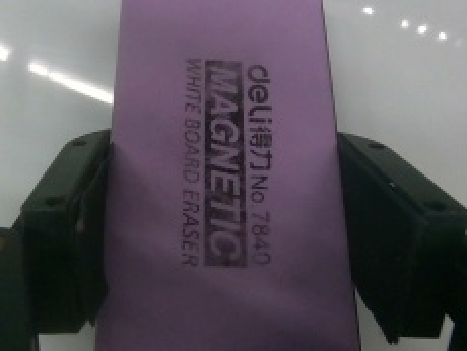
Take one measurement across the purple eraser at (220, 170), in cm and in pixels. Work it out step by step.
True size ≈ 4.3 cm
Endpoints: (110, 170), (338, 170)
Size in the image = 338 - 110 = 228 px
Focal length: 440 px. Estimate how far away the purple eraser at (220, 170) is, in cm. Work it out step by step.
Distance = focal length × true size / size in the image = 440 × 4.3 / 228 = 8.3 cm
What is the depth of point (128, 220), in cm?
8.1
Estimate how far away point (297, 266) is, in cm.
7.8
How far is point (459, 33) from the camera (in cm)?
14.3
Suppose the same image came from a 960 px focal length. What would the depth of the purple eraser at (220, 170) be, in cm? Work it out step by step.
Distance = focal length × true size / size in the image = 960 × 4.3 / 228 = 18.1 cm
